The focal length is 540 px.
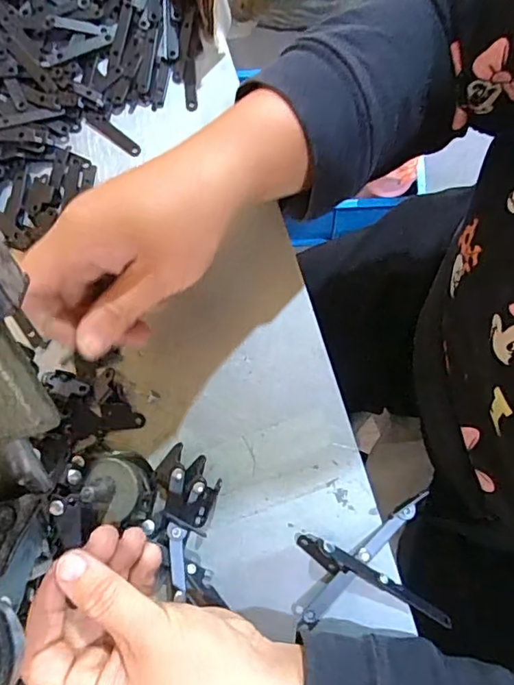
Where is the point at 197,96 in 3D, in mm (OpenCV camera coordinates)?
(-43, -175, 383)

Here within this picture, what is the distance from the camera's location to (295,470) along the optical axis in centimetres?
33.0

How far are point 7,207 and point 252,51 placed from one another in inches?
47.64

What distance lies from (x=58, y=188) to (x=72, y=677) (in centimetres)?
29.5

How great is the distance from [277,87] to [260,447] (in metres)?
0.205

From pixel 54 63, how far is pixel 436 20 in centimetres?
25.9

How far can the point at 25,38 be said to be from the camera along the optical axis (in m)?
0.384

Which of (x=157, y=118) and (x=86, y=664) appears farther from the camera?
(x=157, y=118)

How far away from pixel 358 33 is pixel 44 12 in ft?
0.797

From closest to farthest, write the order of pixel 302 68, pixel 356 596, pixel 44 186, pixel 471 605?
pixel 302 68
pixel 356 596
pixel 44 186
pixel 471 605

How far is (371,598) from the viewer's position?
1.031 ft

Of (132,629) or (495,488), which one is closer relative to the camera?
(132,629)

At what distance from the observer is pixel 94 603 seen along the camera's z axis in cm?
24.4

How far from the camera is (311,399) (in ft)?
1.106

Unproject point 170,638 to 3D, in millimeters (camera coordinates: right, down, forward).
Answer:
(-38, 131, 238)

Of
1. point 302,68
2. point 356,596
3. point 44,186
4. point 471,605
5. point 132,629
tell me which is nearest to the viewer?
point 132,629

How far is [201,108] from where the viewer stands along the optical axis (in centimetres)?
38.2

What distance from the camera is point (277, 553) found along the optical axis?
0.322m

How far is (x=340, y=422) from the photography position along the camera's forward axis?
33.4cm

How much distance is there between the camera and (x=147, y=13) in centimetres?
39.0

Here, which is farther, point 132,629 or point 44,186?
point 44,186

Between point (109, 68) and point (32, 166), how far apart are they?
9.1 cm

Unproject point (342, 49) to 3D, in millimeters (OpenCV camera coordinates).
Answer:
(46, -157, 288)
